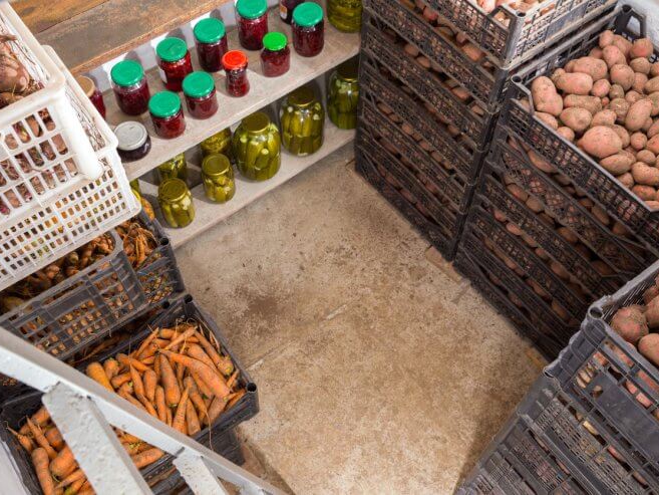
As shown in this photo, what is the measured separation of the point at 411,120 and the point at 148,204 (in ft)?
3.48

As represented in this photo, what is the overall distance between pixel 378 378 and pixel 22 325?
1345 mm

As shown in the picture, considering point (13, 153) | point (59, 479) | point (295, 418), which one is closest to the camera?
point (13, 153)

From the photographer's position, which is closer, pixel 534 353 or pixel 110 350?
pixel 110 350

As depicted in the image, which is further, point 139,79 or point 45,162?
point 139,79

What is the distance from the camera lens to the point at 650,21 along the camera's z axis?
2.28 m

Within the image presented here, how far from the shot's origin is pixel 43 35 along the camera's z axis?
7.11 ft

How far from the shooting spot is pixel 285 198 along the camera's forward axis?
3.08m

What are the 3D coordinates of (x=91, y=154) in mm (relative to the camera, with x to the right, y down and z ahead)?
(-624, -245, 1679)

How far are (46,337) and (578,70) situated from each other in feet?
6.16

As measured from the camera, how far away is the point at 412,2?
218cm

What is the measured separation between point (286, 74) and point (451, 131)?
2.17 feet

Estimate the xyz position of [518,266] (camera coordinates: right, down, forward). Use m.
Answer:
(0.70, 0.07, 2.42)

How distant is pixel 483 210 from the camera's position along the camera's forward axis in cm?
243

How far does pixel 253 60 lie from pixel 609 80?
50.1 inches

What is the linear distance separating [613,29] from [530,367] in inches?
51.8

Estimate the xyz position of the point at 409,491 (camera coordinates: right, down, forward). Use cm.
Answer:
(29, 90, 238)

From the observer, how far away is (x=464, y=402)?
2.56 meters

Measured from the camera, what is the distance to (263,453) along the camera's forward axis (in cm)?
244

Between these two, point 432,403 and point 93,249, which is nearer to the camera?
point 93,249

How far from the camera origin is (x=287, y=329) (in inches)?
107

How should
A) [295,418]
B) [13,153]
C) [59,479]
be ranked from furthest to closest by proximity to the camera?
1. [295,418]
2. [59,479]
3. [13,153]

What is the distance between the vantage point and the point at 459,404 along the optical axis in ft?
8.38
